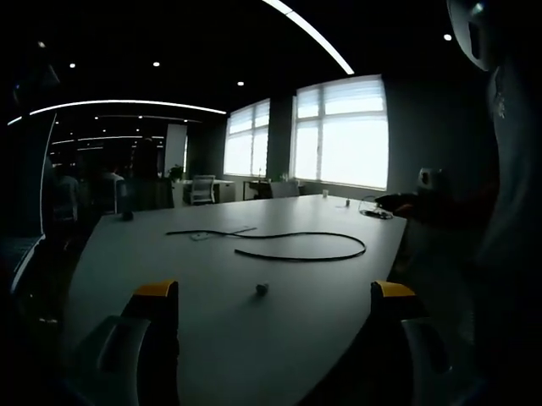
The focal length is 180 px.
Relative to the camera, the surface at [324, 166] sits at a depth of 9 feet.
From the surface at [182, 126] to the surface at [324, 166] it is 18 feet.
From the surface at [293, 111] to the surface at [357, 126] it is 5 feet.
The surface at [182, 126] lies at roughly 18 feet from the camera.
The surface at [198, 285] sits 1 foot from the camera.
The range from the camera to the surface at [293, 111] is 10 feet.
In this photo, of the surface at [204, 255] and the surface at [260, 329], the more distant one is the surface at [204, 255].
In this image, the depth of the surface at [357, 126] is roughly 8 feet.
